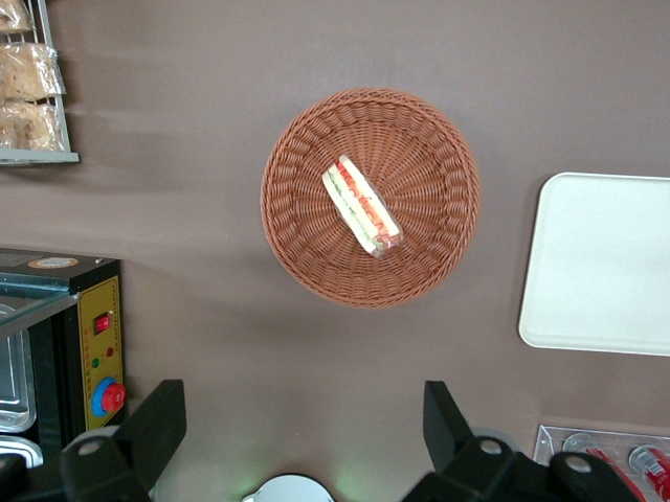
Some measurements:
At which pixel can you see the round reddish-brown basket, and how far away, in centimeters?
(x=425, y=151), 56.7 cm
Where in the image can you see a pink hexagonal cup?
I can't find the pink hexagonal cup in this picture.
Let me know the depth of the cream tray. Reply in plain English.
Estimated at 59.7 cm.
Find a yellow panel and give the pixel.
(x=91, y=336)
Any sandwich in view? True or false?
True.
